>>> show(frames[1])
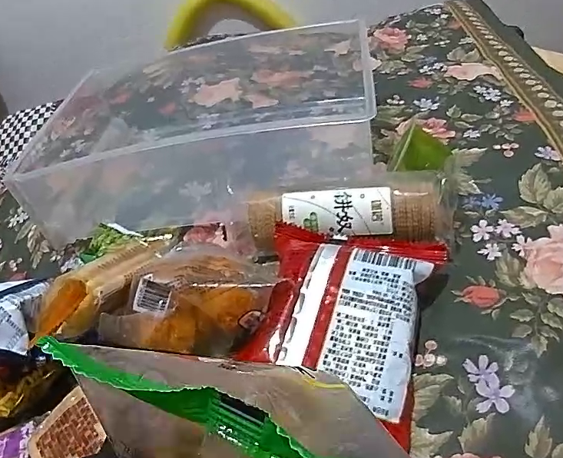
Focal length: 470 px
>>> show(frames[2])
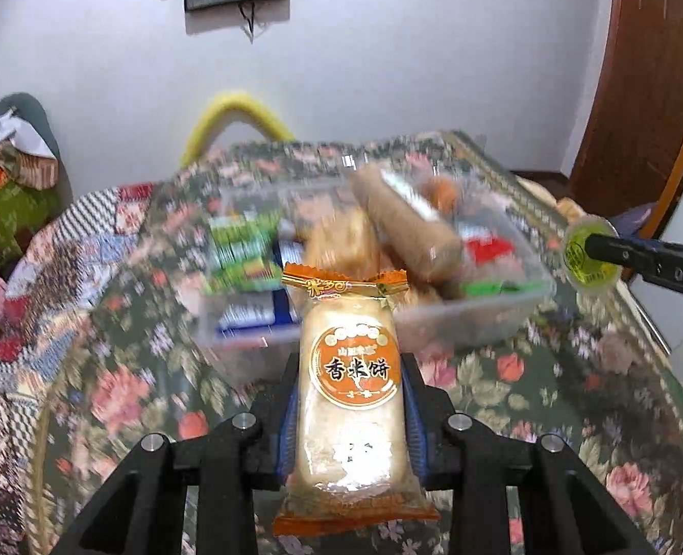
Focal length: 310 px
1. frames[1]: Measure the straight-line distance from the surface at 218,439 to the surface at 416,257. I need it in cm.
17.5 centimetres.
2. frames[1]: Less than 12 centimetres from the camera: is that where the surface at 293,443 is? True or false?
True.
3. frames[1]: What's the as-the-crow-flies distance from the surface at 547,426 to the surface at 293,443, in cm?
15.1 centimetres.
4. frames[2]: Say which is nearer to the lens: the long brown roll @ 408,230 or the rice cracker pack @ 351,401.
The rice cracker pack.
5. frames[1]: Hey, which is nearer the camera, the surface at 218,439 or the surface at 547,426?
The surface at 218,439.
